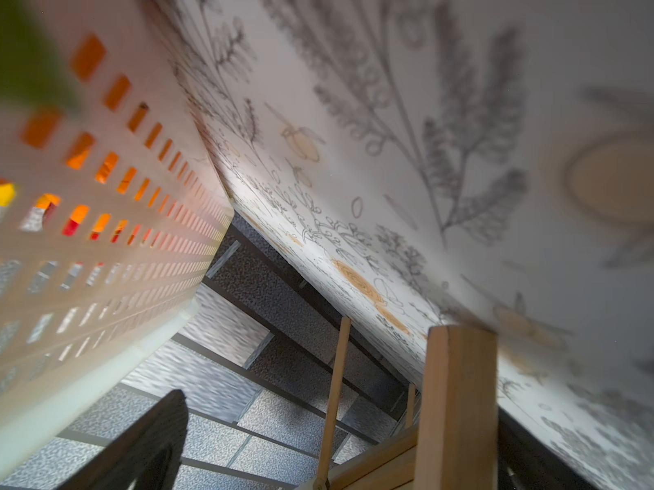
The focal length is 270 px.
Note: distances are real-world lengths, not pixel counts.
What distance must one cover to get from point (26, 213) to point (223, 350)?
46.5 centimetres

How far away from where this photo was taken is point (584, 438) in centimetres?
10.4

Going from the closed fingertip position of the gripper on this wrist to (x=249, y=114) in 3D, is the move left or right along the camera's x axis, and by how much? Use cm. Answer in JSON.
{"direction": "left", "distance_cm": 2.1}

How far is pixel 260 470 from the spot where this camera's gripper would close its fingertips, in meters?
0.678

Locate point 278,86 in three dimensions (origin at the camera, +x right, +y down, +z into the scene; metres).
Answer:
(-0.011, -0.032, 0.060)

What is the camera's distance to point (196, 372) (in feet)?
1.523

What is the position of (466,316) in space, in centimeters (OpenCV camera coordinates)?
(4.5, 2.2, 8.9)

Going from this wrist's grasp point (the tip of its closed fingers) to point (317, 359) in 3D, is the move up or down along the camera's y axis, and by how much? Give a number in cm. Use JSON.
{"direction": "down", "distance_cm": 18.8}

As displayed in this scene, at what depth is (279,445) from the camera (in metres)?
0.619

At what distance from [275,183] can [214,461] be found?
2.041 ft

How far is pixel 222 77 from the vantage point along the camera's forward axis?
0.240ft

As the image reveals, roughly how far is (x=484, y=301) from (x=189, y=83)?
0.114 meters

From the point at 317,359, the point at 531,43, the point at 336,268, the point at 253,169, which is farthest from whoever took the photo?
the point at 317,359

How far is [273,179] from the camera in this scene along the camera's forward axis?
0.389 feet

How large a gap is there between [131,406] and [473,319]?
1.735 ft

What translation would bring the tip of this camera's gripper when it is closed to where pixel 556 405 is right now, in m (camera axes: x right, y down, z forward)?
(0.082, 0.001, 0.003)

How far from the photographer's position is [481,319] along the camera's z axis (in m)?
0.083

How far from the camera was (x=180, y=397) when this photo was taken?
9.2 cm

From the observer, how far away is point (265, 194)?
15.5 centimetres

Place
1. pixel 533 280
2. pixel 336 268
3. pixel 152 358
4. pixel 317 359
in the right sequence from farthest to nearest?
pixel 317 359
pixel 152 358
pixel 336 268
pixel 533 280

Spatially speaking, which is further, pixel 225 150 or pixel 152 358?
pixel 152 358

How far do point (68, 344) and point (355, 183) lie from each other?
146 millimetres

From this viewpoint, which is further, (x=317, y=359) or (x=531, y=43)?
(x=317, y=359)

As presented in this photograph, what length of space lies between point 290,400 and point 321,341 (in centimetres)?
13.9

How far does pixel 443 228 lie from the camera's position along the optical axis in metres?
0.058

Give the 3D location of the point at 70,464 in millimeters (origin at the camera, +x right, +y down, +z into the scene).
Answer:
(-379, 301, 393)

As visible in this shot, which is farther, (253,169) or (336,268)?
(336,268)
